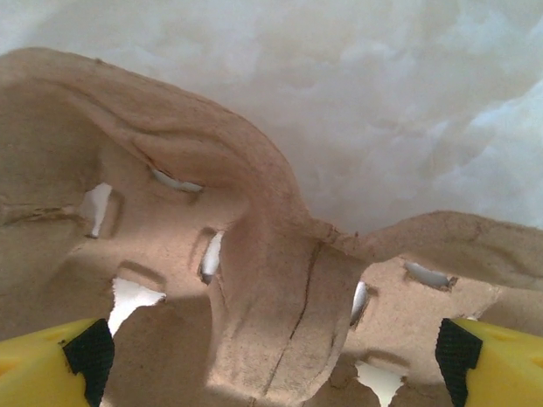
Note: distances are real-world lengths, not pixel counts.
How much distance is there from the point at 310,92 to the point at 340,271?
6.6cm

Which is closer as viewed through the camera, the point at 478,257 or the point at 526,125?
the point at 478,257

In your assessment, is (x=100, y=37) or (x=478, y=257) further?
(x=100, y=37)

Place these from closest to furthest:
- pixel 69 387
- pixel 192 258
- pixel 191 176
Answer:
pixel 69 387 < pixel 191 176 < pixel 192 258

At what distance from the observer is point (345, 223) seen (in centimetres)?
13.1

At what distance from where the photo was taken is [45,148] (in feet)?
0.34

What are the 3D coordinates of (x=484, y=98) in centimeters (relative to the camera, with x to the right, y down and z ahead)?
(7.6, -3.8, 12.2)

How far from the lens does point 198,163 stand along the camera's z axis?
0.09 meters

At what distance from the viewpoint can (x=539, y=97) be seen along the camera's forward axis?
121 mm

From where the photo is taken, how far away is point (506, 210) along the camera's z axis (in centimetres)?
12.9

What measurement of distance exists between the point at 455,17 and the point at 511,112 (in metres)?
0.04

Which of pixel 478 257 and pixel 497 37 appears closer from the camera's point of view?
pixel 478 257

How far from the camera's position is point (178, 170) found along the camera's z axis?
10.7 cm

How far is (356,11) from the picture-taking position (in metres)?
0.12

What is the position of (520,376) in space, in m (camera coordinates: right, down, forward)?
(0.046, 0.032, 0.063)

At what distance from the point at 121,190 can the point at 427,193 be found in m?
0.12

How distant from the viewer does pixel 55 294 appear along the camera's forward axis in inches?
4.93

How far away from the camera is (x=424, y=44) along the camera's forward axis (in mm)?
119

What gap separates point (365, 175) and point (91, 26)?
11.1cm

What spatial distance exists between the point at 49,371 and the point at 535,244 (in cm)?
11.3

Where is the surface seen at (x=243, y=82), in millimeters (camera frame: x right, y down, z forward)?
(-10, -43, 123)

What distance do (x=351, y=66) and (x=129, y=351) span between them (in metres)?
0.13

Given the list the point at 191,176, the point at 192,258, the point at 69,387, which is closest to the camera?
the point at 69,387
